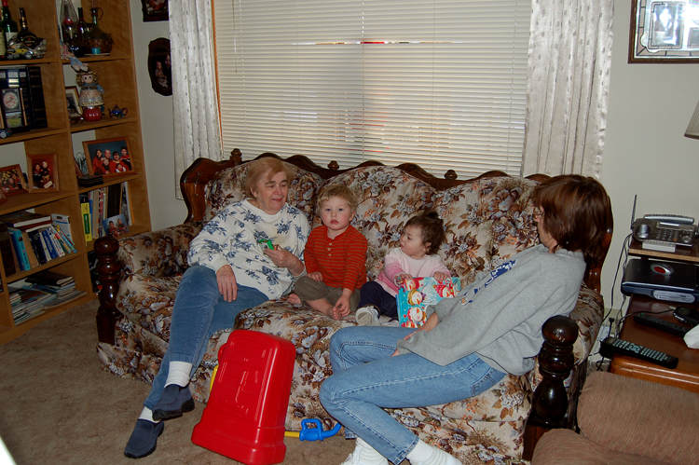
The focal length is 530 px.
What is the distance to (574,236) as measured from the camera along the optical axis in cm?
158

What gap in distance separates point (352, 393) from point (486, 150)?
5.47 ft

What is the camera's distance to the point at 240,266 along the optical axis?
2.48 meters

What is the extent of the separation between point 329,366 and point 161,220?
2.37 meters

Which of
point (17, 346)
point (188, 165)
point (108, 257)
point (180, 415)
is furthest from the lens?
point (188, 165)

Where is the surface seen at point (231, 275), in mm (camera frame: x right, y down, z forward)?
(-522, 190, 2355)

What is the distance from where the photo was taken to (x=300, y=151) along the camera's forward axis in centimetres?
337

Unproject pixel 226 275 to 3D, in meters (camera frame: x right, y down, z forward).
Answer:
(-0.55, 0.19, 2.35)

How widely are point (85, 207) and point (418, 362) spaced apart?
271 centimetres

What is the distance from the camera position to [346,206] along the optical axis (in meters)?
2.46

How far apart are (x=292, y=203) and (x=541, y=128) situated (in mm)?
1309

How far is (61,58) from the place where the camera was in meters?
3.11

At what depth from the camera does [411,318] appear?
213 cm

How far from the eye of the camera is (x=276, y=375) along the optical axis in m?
1.93

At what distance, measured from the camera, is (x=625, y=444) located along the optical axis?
4.63 feet

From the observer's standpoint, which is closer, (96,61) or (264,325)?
(264,325)

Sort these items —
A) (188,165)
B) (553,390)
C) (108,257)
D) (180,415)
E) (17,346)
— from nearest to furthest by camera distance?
(553,390), (180,415), (108,257), (17,346), (188,165)

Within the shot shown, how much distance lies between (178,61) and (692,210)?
301 centimetres

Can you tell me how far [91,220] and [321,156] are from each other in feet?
5.30

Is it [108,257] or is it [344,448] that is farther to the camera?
[108,257]

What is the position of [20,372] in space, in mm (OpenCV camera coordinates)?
(-1654, 702, 2670)

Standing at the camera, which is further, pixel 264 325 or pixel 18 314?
pixel 18 314

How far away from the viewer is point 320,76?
3.18 m
